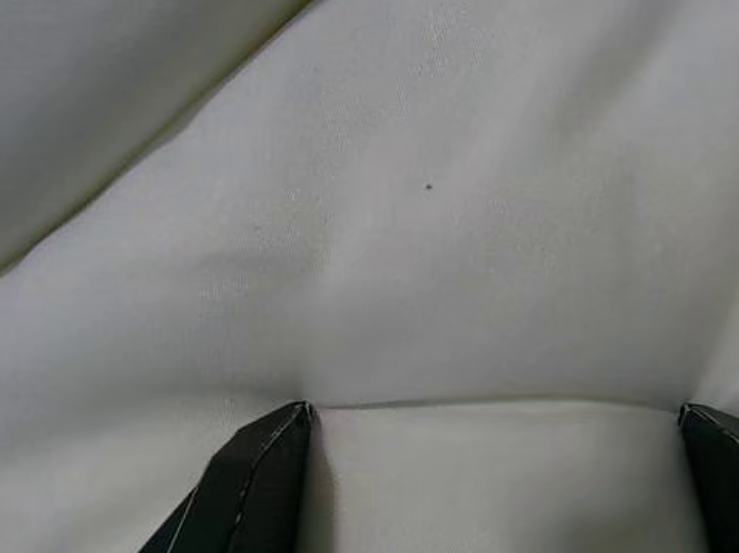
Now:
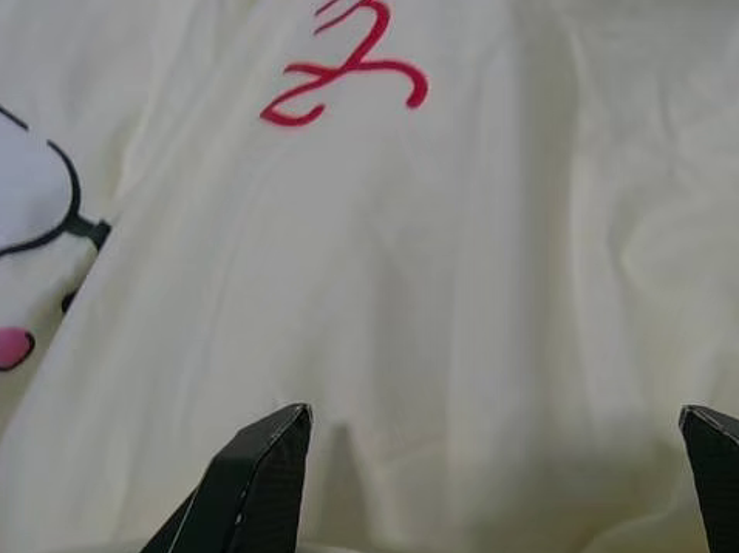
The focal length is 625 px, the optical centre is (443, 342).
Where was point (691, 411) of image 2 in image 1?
on the gripper
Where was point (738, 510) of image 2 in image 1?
on the gripper
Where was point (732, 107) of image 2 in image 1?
out of view
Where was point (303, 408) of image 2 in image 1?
on the gripper
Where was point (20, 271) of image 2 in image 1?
out of view
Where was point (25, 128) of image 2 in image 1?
out of view
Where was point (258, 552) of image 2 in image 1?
on the gripper
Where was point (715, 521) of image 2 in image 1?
on the gripper
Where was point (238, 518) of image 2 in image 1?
on the gripper
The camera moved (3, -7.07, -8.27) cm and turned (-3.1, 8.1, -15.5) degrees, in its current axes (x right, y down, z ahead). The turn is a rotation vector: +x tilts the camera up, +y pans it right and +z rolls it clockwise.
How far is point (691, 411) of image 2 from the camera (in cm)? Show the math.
Same point in image 1: it moves with the camera, so can't triangulate
Depth by eye ≈ 10.5 cm
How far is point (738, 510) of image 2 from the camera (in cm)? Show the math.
Same point in image 1: it moves with the camera, so can't triangulate
Depth by eye ≈ 9.0 cm
